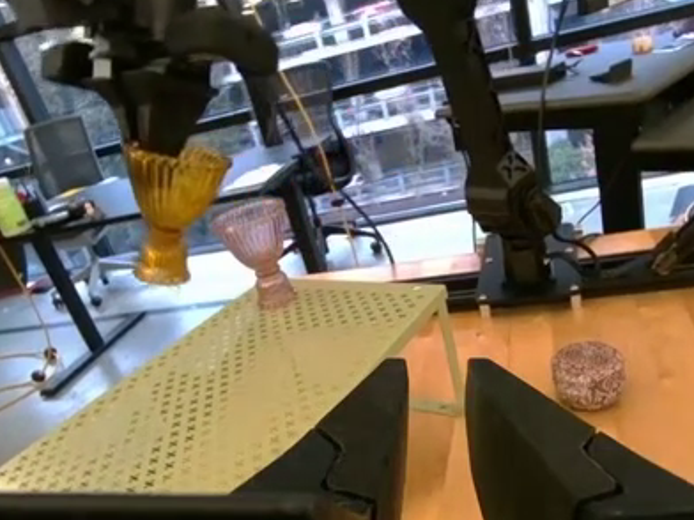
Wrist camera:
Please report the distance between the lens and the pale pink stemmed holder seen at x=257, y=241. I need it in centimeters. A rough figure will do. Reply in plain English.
I'd estimate 50cm.
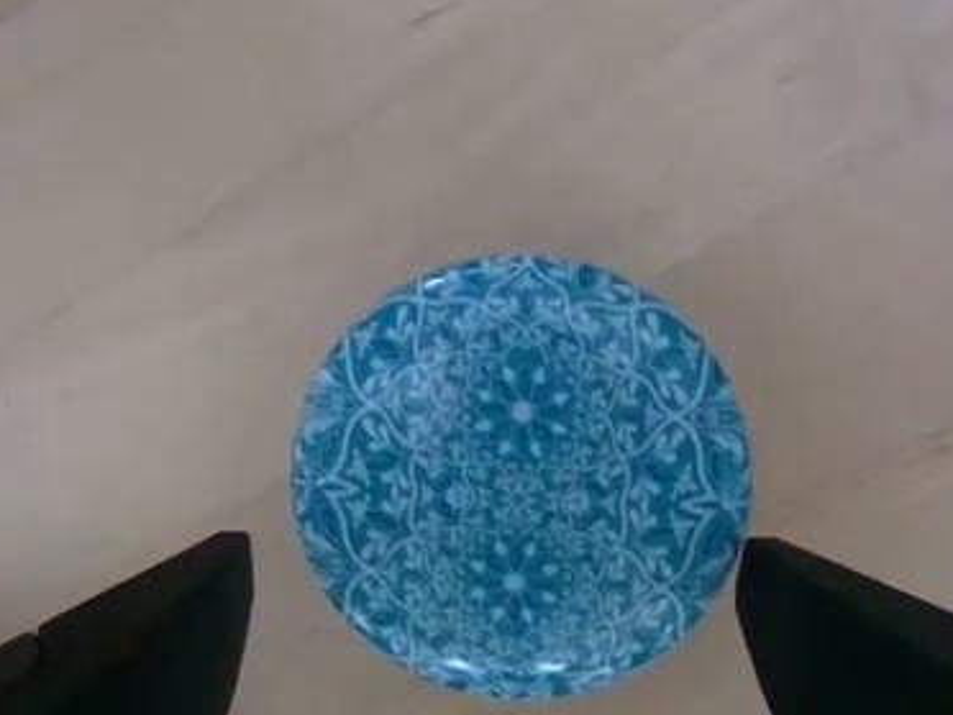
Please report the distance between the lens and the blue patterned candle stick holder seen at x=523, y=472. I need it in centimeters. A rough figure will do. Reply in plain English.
I'd estimate 11cm.
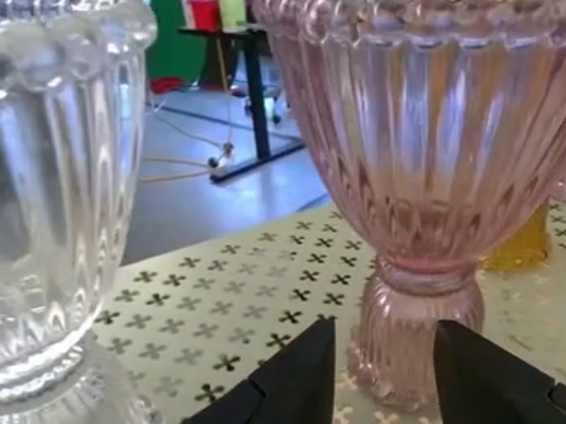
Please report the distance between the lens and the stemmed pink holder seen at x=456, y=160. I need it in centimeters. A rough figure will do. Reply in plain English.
I'd estimate 8cm.
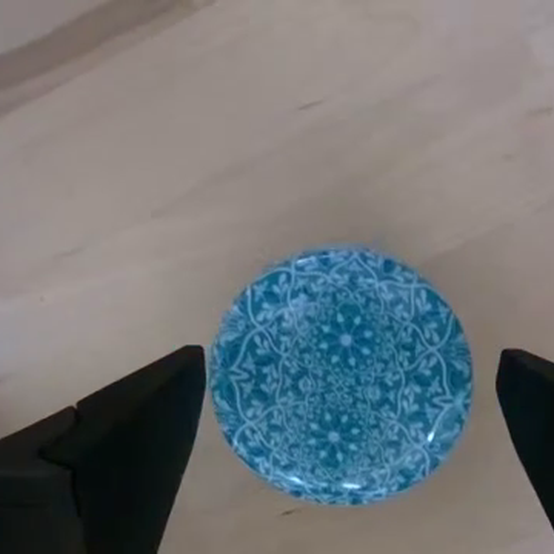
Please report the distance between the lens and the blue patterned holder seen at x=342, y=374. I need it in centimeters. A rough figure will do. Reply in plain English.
I'd estimate 12cm.
